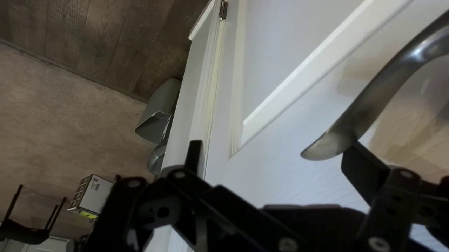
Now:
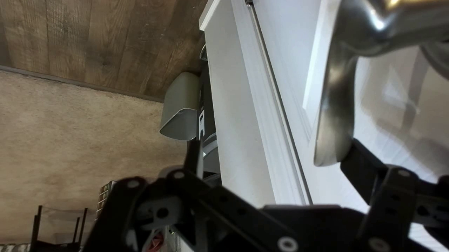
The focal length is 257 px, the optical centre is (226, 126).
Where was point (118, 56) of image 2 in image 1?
[111, 50]
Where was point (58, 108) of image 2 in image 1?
[48, 90]
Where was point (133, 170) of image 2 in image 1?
[115, 168]
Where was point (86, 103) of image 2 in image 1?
[76, 90]
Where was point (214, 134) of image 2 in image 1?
[167, 139]
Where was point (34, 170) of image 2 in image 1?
[19, 147]
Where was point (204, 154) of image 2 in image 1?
[157, 156]
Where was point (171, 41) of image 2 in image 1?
[163, 45]
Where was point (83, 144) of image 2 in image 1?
[69, 131]
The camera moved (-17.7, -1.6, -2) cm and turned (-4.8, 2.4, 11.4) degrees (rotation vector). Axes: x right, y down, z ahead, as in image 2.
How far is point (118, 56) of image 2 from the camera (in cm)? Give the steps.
Same point in image 1: (111, 50)
Lens distortion: small
Corrected for the turn = (111, 50) rotated by (4.8, -2.4, -11.4) degrees = (79, 51)
Disparity in x = 79 - 118 = -39 px
Pixels from centre = 79 - 226 = -147 px
Depth = (focal length * move right - pixels from centre * move ahead) / disparity = (257 * (-17.7) - (-147) * (-2)) / (-39) = (-4548.9 - 294) / (-39) = -4842.9 / (-39) = 124.2 cm
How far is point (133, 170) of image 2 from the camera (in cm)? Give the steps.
Same point in image 1: (115, 168)
Lens distortion: small
Corrected for the turn = (115, 168) rotated by (4.8, -2.4, -11.4) degrees = (112, 169)
Disparity in x = 112 - 133 = -21 px
Pixels from centre = 112 - 226 = -114 px
Depth = (focal length * move right - pixels from centre * move ahead) / disparity = (257 * (-17.7) - (-114) * (-2)) / (-21) = (-4548.9 - 228) / (-21) = -4776.9 / (-21) = 227.5 cm
